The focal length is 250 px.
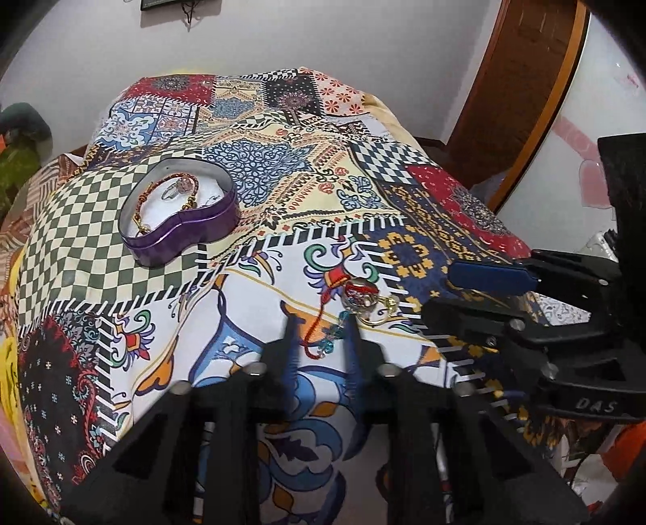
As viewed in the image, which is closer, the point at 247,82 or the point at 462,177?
the point at 247,82

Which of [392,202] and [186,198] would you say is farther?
[392,202]

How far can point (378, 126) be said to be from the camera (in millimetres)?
528

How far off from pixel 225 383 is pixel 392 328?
8.9cm

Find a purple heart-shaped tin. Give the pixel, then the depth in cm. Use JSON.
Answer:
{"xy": [184, 220], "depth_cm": 15.5}

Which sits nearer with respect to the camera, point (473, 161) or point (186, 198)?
point (186, 198)

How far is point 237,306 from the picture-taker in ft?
0.403

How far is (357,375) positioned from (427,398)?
0.088 feet

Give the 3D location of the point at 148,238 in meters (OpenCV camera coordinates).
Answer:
(-0.120, -0.015, 0.140)

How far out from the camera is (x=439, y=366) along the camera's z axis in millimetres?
107

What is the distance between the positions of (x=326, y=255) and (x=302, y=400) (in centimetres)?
9.1

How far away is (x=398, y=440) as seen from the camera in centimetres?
5.1

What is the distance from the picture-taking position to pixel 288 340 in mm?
99

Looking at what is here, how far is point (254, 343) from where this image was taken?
110 millimetres

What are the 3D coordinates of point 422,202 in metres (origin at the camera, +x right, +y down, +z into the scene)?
(0.114, -0.066, 0.262)

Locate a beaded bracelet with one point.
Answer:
(190,201)

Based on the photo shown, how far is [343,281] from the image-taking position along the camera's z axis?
0.480 feet

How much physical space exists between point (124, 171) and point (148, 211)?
0.366 ft

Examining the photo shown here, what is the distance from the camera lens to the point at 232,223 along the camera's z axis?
0.184 m
